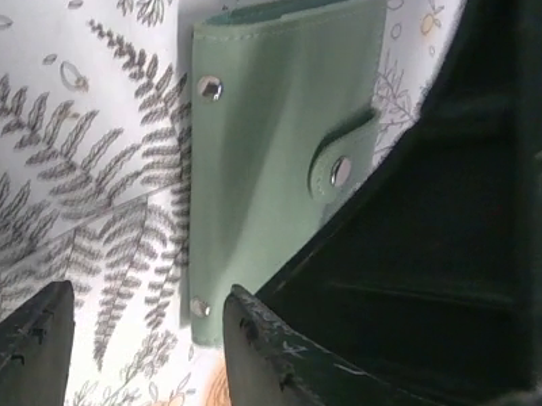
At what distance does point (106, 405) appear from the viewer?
180 mm

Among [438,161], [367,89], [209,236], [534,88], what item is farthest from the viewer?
[367,89]

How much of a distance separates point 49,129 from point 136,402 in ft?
0.346

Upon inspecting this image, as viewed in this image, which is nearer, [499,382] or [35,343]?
[35,343]

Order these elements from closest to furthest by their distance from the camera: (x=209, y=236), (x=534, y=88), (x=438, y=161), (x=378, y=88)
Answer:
(x=534, y=88) < (x=438, y=161) < (x=209, y=236) < (x=378, y=88)

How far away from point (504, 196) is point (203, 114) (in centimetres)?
7.3

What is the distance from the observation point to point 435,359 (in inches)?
5.53

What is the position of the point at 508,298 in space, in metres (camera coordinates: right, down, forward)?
(0.048, 0.020, 0.131)

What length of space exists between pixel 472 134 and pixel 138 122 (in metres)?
0.078

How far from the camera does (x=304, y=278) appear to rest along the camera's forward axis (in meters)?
0.159

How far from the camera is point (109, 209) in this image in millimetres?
153

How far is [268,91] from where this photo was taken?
0.161 meters

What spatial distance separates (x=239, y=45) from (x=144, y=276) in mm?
73

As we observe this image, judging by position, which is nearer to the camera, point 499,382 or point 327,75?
point 499,382

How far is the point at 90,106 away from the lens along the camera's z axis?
0.137 meters

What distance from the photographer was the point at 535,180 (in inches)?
4.80

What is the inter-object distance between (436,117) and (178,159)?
2.71 inches

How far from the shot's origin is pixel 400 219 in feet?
0.478

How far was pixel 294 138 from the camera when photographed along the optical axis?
17.9 centimetres

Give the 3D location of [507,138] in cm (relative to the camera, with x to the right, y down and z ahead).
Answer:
(4.8, -1.3, 13.3)

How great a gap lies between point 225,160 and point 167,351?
74 mm

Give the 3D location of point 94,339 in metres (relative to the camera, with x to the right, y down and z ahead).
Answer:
(-0.052, 0.040, 0.165)

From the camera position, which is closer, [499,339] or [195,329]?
[499,339]
